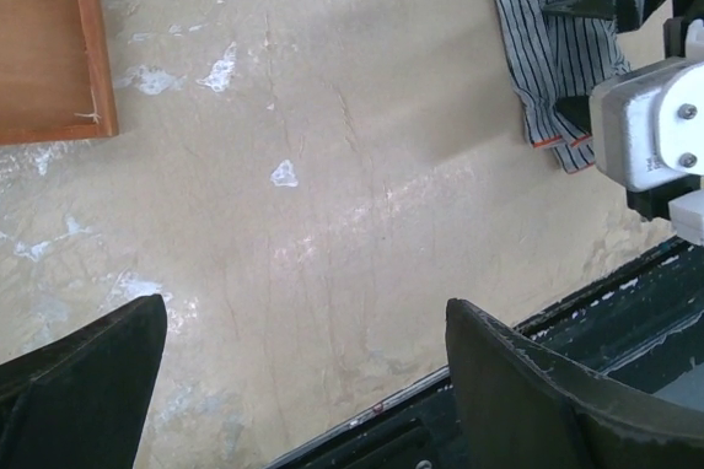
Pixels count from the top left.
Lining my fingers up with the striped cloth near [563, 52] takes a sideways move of 16.8 centimetres to the right.
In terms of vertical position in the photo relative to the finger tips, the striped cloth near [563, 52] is further up.
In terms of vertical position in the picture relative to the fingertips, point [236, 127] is further up.
